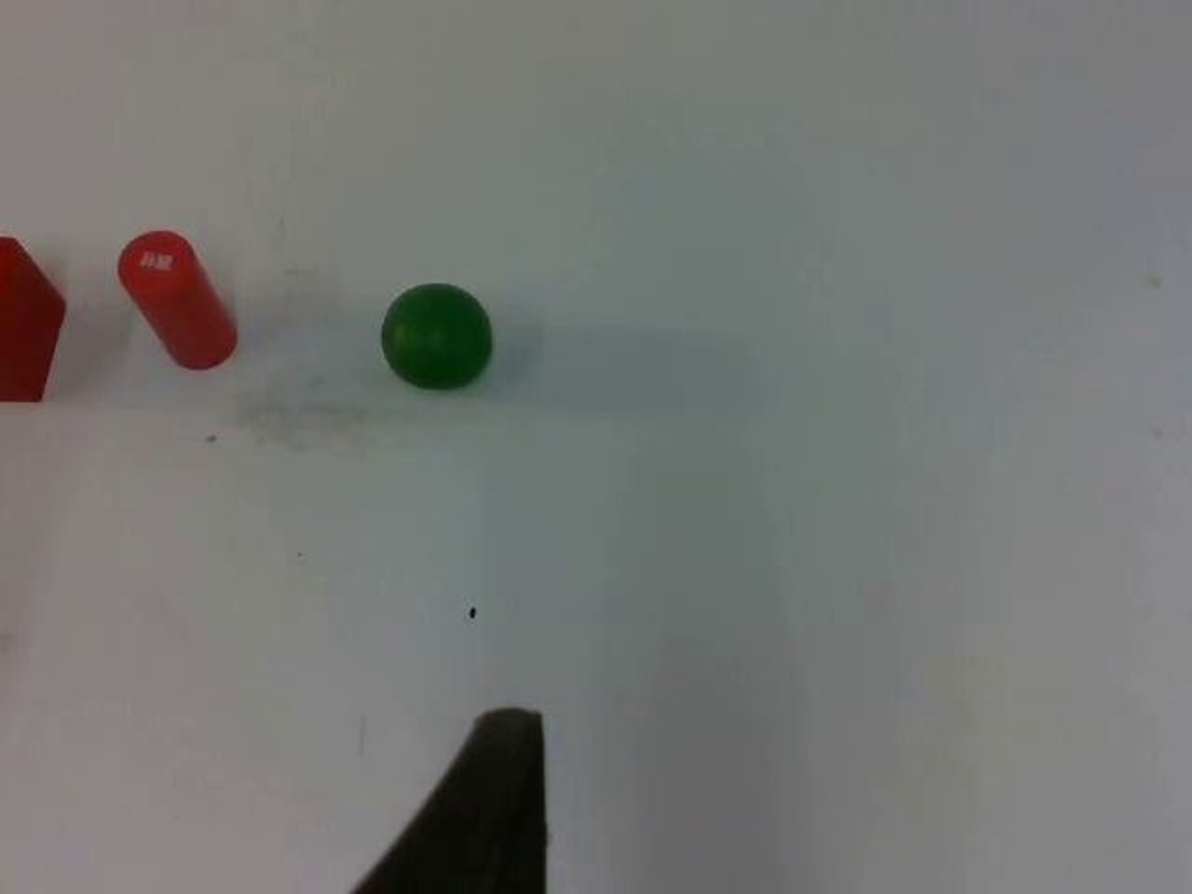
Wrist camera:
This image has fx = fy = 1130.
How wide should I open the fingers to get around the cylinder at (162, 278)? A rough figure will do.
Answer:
~3 cm
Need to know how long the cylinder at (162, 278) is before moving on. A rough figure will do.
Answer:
~6 cm
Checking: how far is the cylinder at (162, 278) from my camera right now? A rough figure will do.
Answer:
~43 cm
